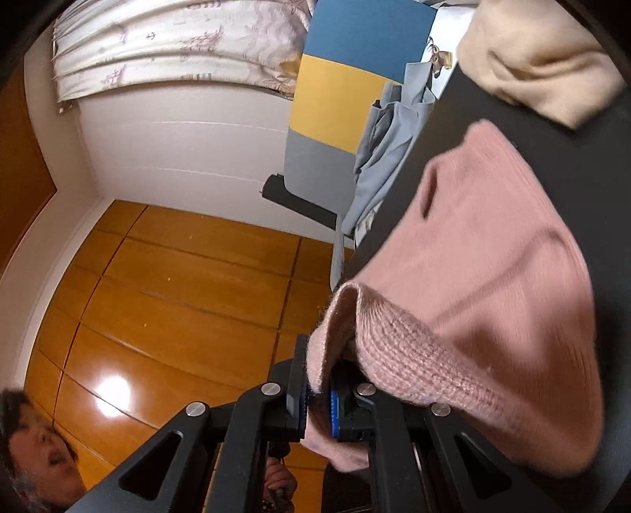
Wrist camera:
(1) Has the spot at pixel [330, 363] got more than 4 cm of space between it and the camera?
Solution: Yes
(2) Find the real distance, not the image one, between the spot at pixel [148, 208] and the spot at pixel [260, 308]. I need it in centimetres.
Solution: 138.5 cm
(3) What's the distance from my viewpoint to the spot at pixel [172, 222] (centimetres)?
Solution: 164.5 cm
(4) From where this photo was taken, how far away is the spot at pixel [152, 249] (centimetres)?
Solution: 148.2 cm
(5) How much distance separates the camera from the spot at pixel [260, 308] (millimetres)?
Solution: 1429 mm
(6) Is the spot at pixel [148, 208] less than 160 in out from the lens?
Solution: Yes
